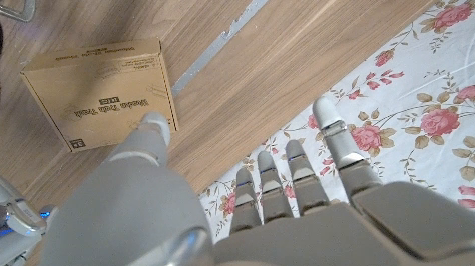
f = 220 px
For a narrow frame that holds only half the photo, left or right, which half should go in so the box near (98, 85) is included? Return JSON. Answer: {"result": "left"}
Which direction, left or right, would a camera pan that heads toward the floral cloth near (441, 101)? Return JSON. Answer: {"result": "right"}
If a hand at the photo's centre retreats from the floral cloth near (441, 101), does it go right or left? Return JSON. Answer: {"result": "left"}
